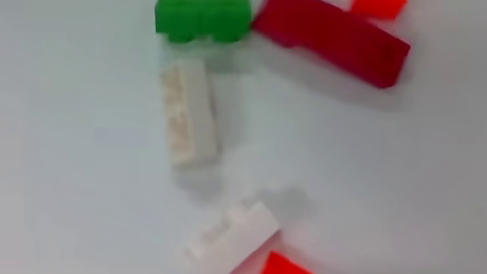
width of the small cream block at column 191, row 127 less than 3.2 cm? -> yes
How should the green block at column 186, row 17 be displaced, using the camera's left/right, up/down and forward/back directions, so that it sits where the dark red block at column 292, row 19 is? Give it in cm. No need to be exact. -> right: 3 cm, down: 0 cm, forward: 0 cm
Direction check: does moving the dark red block at column 292, row 19 to the small cream block at column 191, row 127 mean going left or right in the image? -> left
If the green block at column 186, row 17 is your reference, is the small cream block at column 191, row 127 up or down in this image? -> down
Is the dark red block at column 292, row 19 less broad than 3 cm? -> yes
